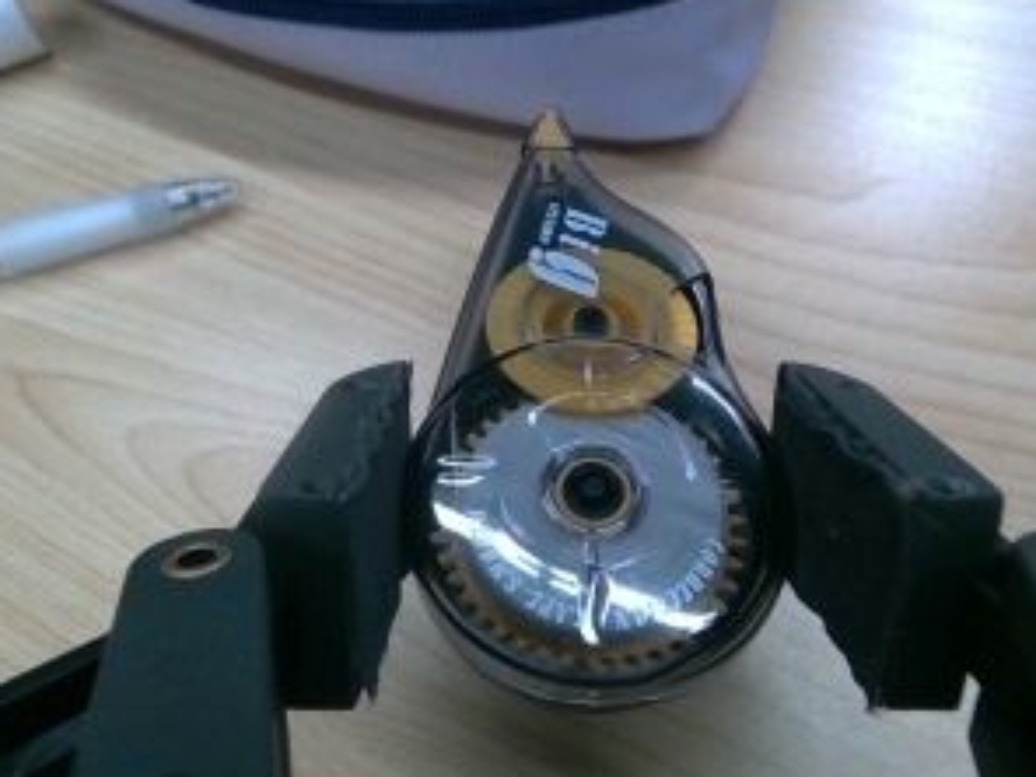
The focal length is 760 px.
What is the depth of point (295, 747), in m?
0.119
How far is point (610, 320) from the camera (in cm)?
9.7
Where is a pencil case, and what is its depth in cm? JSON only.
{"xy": [617, 36], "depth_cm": 15.4}
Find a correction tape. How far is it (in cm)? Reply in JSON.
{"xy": [600, 495], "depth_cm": 8.5}
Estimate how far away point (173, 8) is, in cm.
19.5
